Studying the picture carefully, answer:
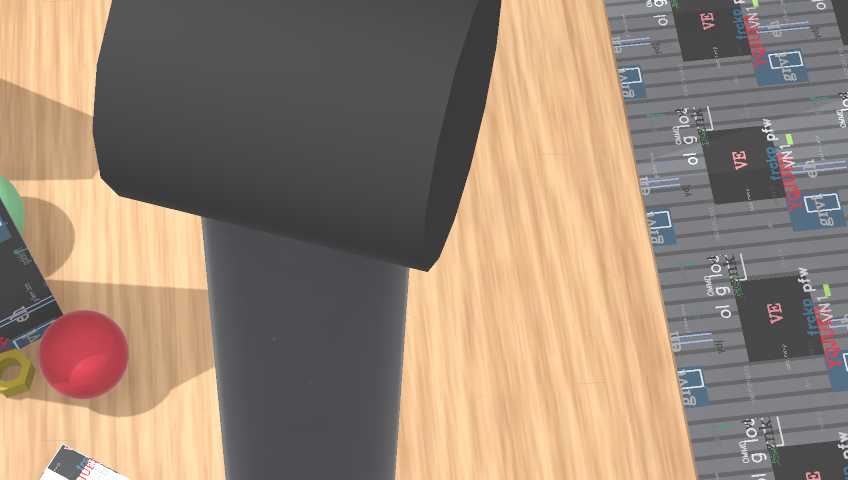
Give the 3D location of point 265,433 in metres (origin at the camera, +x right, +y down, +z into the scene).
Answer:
(-0.060, 0.074, 0.596)

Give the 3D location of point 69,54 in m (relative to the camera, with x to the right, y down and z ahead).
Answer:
(-0.256, -0.134, 1.131)

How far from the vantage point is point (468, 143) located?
51.7 cm

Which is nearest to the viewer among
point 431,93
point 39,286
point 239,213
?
point 431,93

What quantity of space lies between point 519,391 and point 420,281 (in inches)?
4.00

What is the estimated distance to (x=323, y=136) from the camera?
1.485ft

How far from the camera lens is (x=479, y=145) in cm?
109.2

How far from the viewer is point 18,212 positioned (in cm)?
102.7

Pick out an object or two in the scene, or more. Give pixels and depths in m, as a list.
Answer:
- ball (83, 354): 0.967 m

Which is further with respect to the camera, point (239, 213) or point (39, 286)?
point (39, 286)

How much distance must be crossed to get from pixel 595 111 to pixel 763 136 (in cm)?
99.5

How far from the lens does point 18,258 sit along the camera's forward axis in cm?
93.7

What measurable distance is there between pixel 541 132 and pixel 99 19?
1.098 ft

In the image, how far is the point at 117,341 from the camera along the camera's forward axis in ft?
3.223

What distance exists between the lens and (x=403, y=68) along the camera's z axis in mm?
447

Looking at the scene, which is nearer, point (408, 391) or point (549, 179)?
point (408, 391)

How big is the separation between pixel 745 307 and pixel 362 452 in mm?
1386

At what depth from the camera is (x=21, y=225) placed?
1.032m
